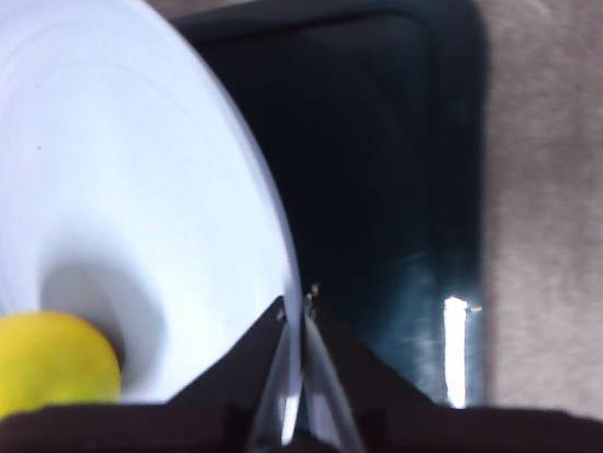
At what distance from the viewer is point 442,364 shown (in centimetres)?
15.7

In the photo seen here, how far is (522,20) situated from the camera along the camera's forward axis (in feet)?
0.43

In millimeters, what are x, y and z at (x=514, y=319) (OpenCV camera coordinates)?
(63, 27, 148)

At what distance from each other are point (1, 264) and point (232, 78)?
0.13m

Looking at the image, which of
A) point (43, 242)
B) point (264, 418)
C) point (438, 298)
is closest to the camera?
point (264, 418)

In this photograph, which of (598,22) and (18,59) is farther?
(18,59)

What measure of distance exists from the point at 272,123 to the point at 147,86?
0.137 feet

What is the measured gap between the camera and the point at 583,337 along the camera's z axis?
140mm

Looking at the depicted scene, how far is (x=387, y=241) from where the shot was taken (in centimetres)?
15.6

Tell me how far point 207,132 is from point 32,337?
0.314ft

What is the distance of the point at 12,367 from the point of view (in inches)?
6.27

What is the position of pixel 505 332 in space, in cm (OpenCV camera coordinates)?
(6.1, 3.2, 15.0)

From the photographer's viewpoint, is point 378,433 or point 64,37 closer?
point 378,433

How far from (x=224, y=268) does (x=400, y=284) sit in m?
0.06

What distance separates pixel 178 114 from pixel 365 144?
0.06 m

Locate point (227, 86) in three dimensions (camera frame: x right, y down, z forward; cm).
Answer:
(-2.6, -4.9, 17.2)

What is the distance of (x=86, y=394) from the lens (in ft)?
0.56

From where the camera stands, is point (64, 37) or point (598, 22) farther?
point (64, 37)

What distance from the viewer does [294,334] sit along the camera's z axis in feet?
0.40

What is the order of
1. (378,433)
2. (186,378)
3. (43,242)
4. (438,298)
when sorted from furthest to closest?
(43,242) → (186,378) → (438,298) → (378,433)

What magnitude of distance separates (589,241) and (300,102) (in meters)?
0.09

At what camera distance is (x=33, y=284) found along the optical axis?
210 millimetres

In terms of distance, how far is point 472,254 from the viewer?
144 millimetres
